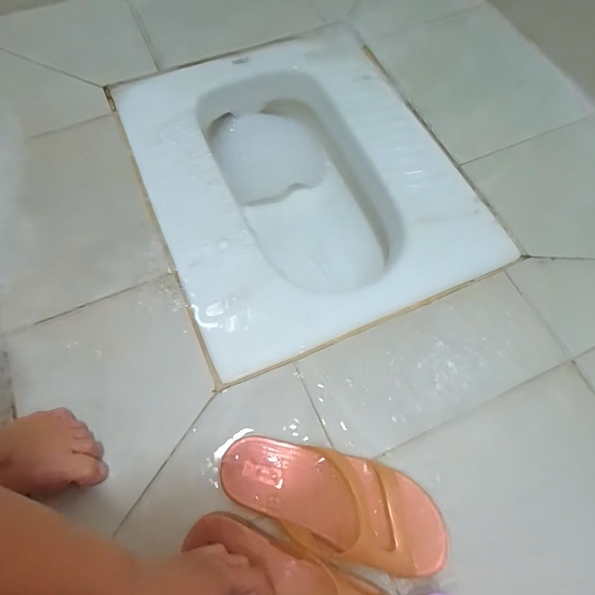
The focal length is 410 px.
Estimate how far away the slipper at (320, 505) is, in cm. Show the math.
Opposite edges: (218, 472), (448, 535)
Real span across the line of sight ~ 23.5 cm
Apparent span = sqrt((448 - 218)**2 + (535 - 472)**2) = 238 px
Depth = focal length * real span / apparent span = 410 * 23.5 / 238 = 40.5 cm
